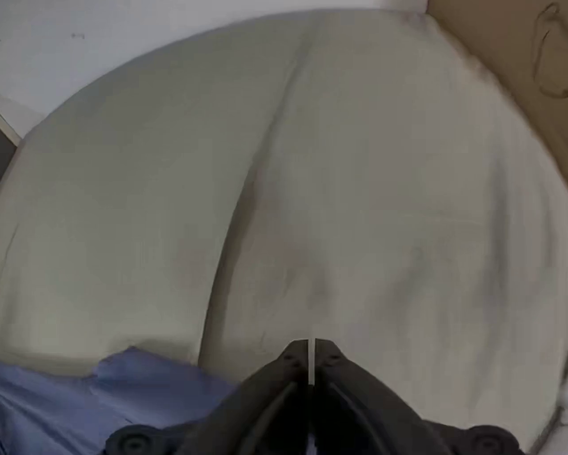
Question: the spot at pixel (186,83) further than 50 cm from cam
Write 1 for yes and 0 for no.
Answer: 0

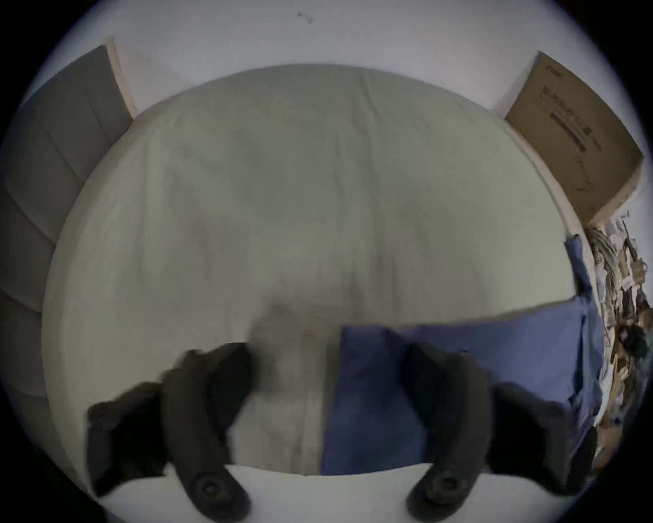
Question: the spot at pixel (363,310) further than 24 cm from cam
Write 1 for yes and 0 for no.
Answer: 0

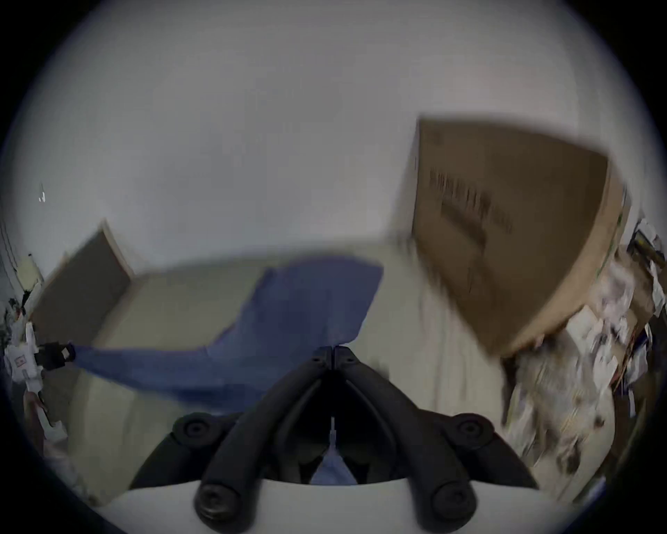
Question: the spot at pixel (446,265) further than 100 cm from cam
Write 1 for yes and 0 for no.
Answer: 0

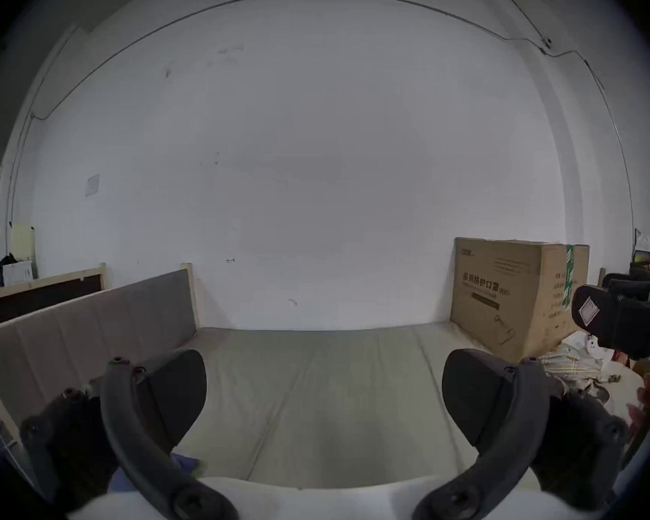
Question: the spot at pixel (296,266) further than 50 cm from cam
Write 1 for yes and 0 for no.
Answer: 1

